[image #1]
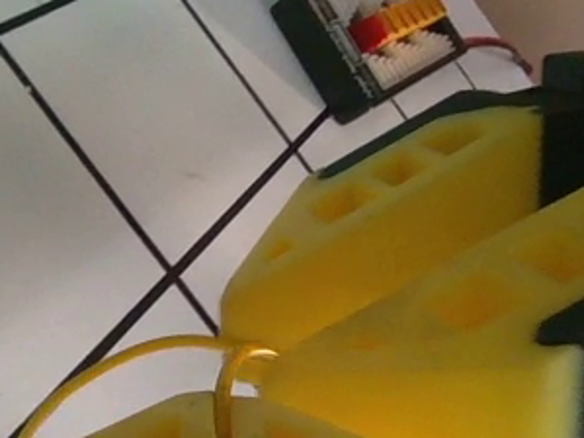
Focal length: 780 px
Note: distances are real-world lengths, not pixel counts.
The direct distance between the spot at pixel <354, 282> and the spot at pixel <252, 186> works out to 183 millimetres.
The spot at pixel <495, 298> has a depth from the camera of 99 millimetres.
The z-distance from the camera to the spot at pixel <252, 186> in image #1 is 307 millimetres.
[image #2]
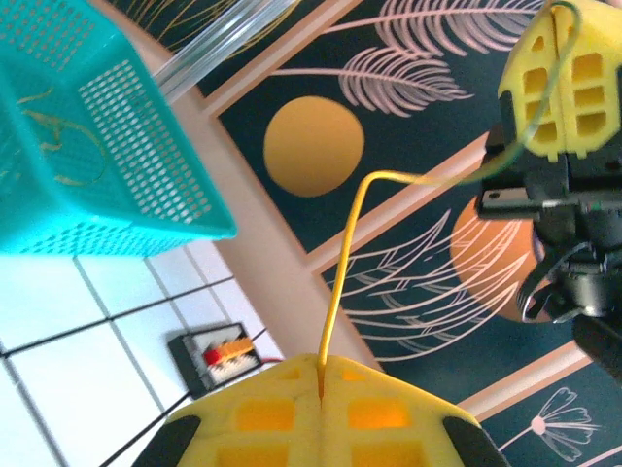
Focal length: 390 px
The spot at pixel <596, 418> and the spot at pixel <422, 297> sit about 323 millimetres from each other.
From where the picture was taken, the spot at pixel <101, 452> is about 273 millimetres away.
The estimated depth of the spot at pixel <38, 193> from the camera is 242 millimetres.
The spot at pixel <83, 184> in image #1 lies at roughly 245 millimetres from the camera.
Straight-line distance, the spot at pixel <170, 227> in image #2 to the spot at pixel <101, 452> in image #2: 174 millimetres.
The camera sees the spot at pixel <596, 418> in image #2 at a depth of 601 millimetres.
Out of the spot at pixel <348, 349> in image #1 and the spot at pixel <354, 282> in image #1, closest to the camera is the spot at pixel <348, 349> in image #1.
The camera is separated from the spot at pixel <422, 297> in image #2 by 651 millimetres.
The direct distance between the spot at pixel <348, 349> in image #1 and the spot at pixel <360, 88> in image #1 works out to 275 millimetres.
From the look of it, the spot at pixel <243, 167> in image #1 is 307 millimetres from the camera.
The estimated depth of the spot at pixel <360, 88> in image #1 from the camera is 362 millimetres.
